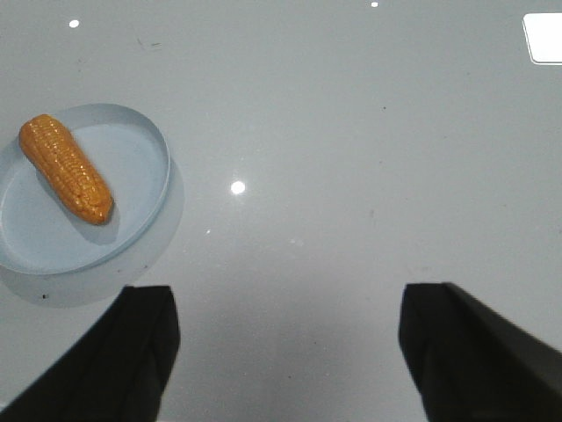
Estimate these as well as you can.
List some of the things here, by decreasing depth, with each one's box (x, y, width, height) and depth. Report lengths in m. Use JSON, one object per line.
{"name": "white rectangular object", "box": [523, 13, 39, 52], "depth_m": 0.457}
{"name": "light blue plate", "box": [0, 104, 170, 171], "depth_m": 0.400}
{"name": "orange corn cob", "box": [19, 114, 94, 110], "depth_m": 0.398}

